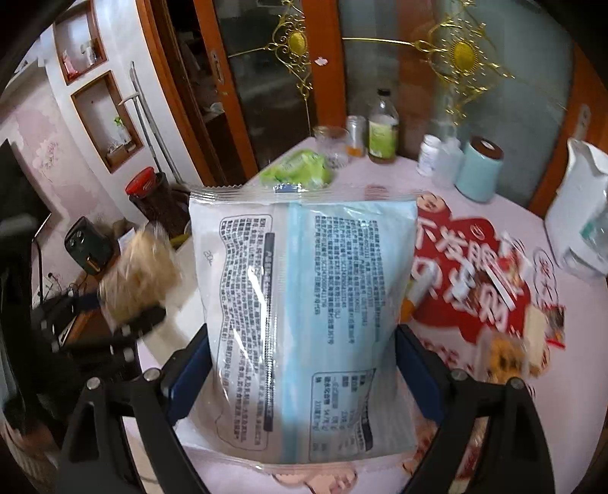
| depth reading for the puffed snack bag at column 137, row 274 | 0.14 metres |
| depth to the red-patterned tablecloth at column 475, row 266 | 0.34 metres |
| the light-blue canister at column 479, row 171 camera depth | 0.37 metres |
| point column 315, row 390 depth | 0.08 metres |
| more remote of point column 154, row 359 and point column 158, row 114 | Point column 158, row 114 |
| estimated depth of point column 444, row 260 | 0.36 metres |
